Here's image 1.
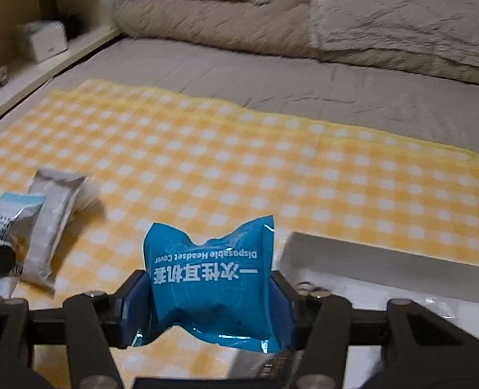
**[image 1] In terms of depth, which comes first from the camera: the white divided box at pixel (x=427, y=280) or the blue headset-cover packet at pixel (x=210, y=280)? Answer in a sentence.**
Of the white divided box at pixel (x=427, y=280) and the blue headset-cover packet at pixel (x=210, y=280), nearest the camera position is the blue headset-cover packet.

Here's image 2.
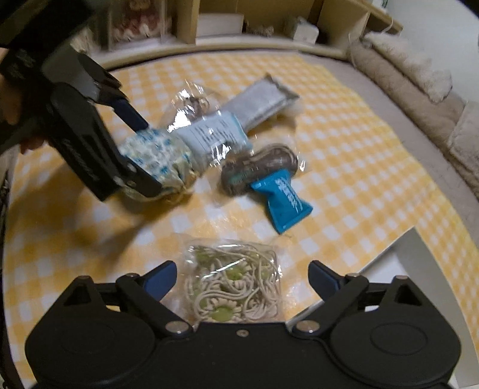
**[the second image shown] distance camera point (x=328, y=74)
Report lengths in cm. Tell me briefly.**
The depth of point (x=328, y=74) is 54.6 centimeters.

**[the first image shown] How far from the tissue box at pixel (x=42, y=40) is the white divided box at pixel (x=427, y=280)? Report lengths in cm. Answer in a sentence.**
distance from the white divided box at pixel (x=427, y=280) to the tissue box at pixel (x=42, y=40) is roughly 89.3 centimeters

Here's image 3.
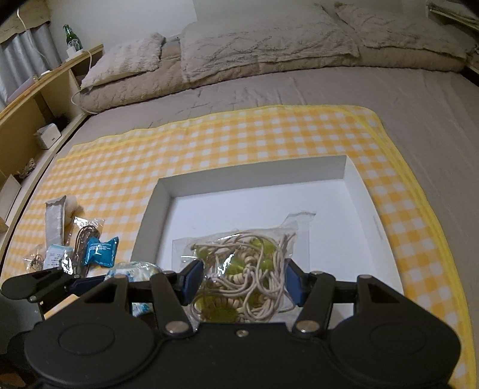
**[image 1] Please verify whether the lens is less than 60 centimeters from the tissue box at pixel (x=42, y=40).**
no

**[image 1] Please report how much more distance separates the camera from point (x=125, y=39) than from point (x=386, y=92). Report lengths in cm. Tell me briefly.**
Depth-wise, point (x=125, y=39) exceeds point (x=386, y=92) by 25.7 centimeters.

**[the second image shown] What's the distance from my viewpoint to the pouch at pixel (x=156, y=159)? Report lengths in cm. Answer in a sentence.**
The range from the camera to the pouch at pixel (x=156, y=159) is 20.5 centimeters.

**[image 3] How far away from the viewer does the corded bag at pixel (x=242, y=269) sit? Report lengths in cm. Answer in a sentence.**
Along the camera's viewing axis, the corded bag at pixel (x=242, y=269) is 13.4 centimeters out.

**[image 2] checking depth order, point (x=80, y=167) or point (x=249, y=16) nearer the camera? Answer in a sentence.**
The nearer to the camera, of point (x=80, y=167) and point (x=249, y=16), is point (x=80, y=167).

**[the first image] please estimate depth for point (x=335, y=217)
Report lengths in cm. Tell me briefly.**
Along the camera's viewing axis, point (x=335, y=217) is 42.8 centimeters out.

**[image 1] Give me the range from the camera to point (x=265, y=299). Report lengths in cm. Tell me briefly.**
Point (x=265, y=299) is at a depth of 12.3 centimeters.

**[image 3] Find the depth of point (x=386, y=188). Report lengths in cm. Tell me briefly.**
The camera sees point (x=386, y=188) at a depth of 32.1 centimeters.

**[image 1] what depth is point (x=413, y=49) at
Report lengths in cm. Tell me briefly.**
The camera is separated from point (x=413, y=49) by 70.8 centimeters.

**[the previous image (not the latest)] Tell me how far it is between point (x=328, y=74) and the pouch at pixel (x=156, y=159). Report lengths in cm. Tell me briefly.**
Point (x=328, y=74) and the pouch at pixel (x=156, y=159) are 59.6 centimeters apart.

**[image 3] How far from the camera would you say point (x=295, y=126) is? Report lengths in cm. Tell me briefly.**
The camera sees point (x=295, y=126) at a depth of 46.3 centimeters.

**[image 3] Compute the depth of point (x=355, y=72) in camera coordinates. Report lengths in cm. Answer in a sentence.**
Relative to the camera, point (x=355, y=72) sits at a depth of 63.4 centimeters.

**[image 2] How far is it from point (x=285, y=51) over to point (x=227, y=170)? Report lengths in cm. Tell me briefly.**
The distance of point (x=285, y=51) from point (x=227, y=170) is about 55.9 centimeters.

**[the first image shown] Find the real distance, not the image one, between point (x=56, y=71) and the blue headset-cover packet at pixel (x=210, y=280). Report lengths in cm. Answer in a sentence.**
The Euclidean distance from point (x=56, y=71) to the blue headset-cover packet at pixel (x=210, y=280) measures 78.5 centimeters.

